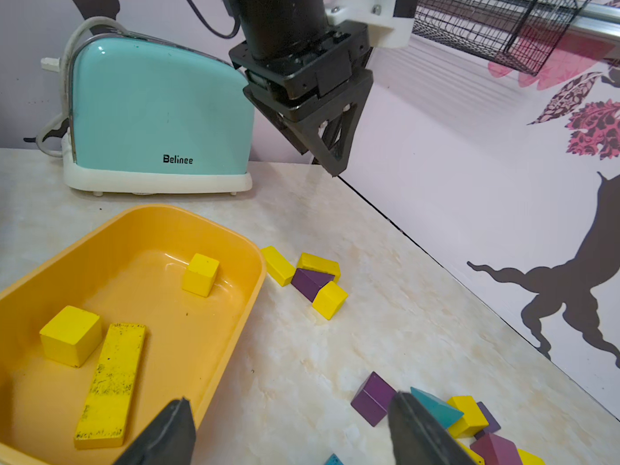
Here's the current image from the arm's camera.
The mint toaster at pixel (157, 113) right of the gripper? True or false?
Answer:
false
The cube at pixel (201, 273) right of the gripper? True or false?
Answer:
false
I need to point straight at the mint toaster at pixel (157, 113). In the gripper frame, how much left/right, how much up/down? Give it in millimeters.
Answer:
left: 181 mm / up: 56 mm
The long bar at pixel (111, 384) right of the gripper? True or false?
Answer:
false
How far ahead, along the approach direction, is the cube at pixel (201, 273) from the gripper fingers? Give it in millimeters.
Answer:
217 mm
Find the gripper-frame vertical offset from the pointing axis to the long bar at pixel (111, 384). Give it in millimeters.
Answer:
down: 106 mm
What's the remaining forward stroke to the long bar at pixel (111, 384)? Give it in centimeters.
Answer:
9.8 cm
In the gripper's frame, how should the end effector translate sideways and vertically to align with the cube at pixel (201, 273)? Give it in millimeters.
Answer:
left: 101 mm / down: 86 mm
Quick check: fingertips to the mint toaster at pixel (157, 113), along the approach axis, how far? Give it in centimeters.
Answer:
36.4 cm
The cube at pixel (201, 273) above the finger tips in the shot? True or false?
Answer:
true
